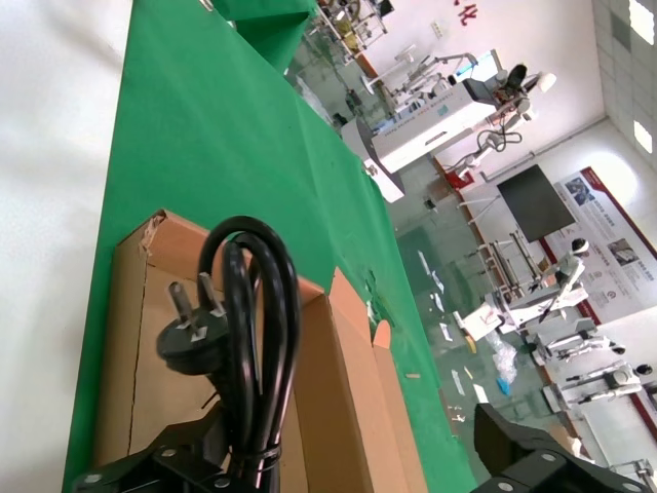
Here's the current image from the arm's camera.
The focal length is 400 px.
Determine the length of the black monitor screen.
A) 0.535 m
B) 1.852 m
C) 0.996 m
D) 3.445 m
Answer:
C
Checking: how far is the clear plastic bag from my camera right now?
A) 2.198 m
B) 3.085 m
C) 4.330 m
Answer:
C
